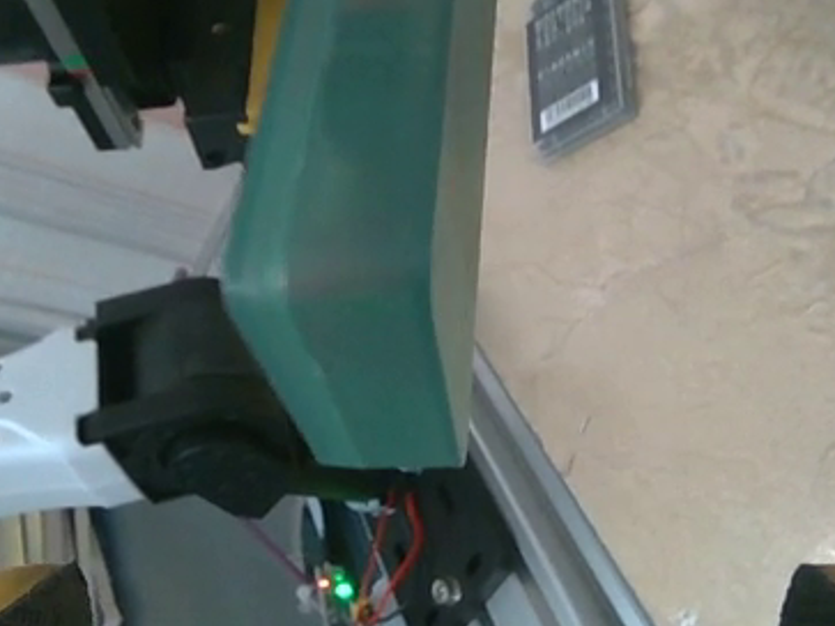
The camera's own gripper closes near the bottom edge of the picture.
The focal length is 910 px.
Work out how far left or right the case located at <376, 125> is from the claw. Measure in mm.
-> Left: 8 millimetres.
Give the along-axis distance from the fingertip plane to the case located at <376, 125>.
A: 21 millimetres
B: 33 millimetres
C: 13 millimetres
D: 53 millimetres
-> D
